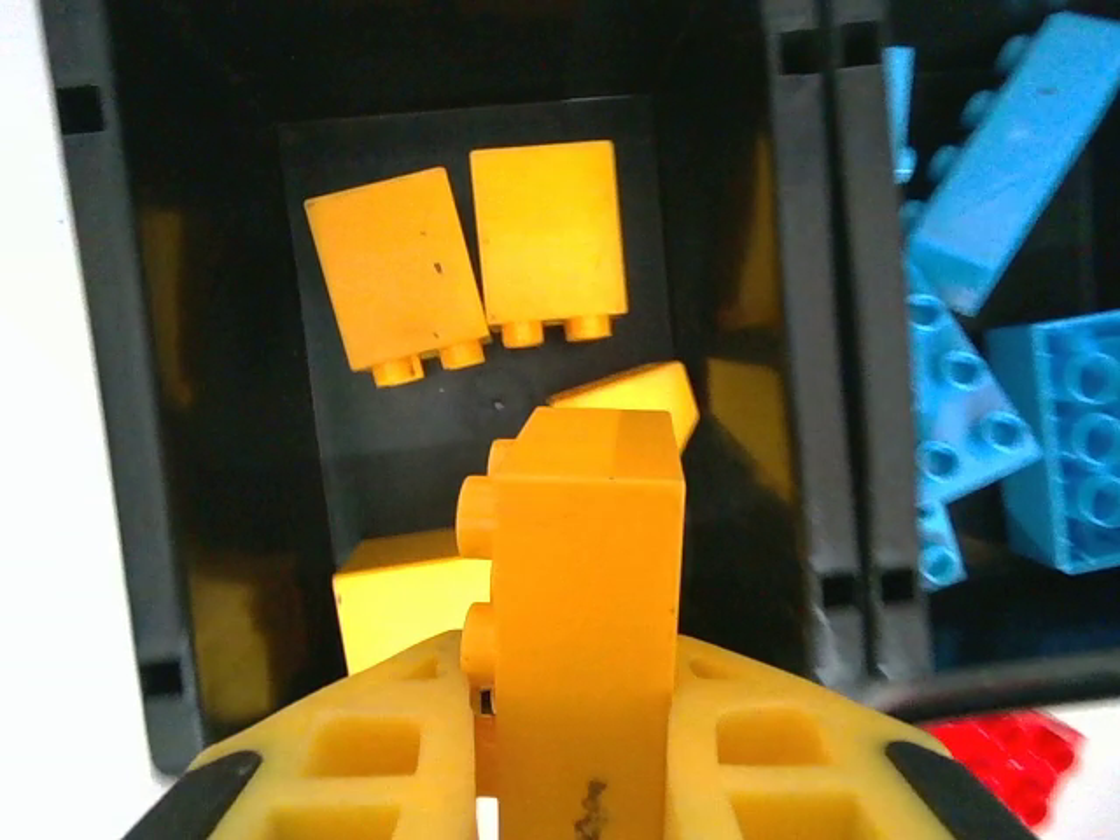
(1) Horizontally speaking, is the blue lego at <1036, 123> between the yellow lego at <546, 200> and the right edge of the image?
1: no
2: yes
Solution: 2
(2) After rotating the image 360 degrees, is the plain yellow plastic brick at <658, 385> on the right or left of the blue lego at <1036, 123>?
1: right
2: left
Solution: 2
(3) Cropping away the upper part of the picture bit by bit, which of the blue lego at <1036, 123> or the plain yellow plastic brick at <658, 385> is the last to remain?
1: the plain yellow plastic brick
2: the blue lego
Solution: 1
